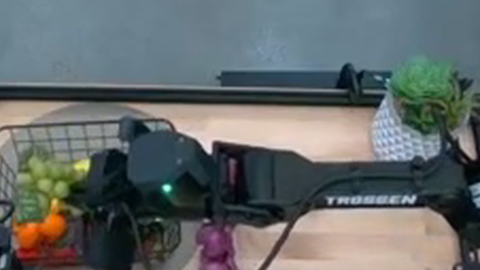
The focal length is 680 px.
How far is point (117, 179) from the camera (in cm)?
71.3
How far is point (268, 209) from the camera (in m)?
0.684
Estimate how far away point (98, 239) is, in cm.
74.1
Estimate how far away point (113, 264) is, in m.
0.742
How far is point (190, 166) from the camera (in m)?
0.656
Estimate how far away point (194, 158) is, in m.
0.647
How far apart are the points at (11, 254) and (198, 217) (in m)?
0.312
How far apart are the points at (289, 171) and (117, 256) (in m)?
0.211
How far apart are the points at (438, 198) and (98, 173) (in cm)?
34.4
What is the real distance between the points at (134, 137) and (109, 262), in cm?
14.9
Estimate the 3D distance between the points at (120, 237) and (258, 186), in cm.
17.0
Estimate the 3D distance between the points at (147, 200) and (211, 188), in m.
0.085
